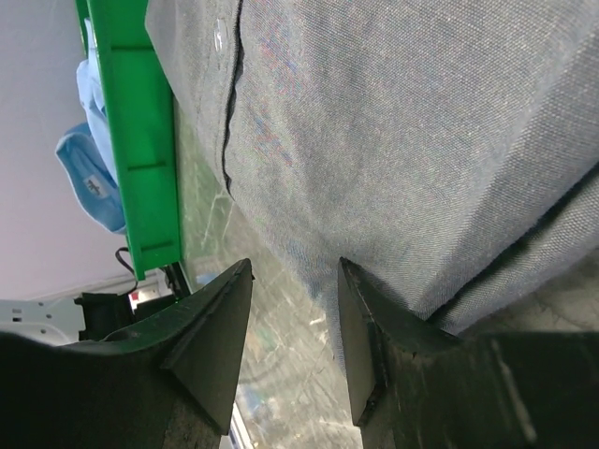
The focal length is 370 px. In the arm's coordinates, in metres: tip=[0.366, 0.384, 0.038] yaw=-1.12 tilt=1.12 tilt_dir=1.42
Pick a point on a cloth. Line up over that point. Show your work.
Cloth: pixel (94, 186)
Going straight down, the gripper lands at: (320, 261)
Offset right in the picture ≈ -0.426 m
Offset up in the picture ≈ -0.047 m, ignoring height (the point only appears above the landing spot because of the viewpoint)
Picture right, in the arm's axes = (cos(yaw), sin(yaw)) = (cos(-1.12), sin(-1.12)) = (0.436, -0.900)
Picture up, in the arm's axes = (-sin(yaw), cos(yaw)) = (0.900, 0.436)
Move = offset right × picture right + offset up × picture up = -0.426 × (0.436, -0.900) + (-0.047) × (0.900, 0.436) = (-0.228, 0.363) m
Target = tip + move = (0.366, 0.384) + (-0.228, 0.363) = (0.138, 0.747) m
Distance to move = √((-0.228)² + 0.363²) = 0.429 m
Lined up to begin with (within 0.02 m)? 0.429 ≥ 0.02, so no
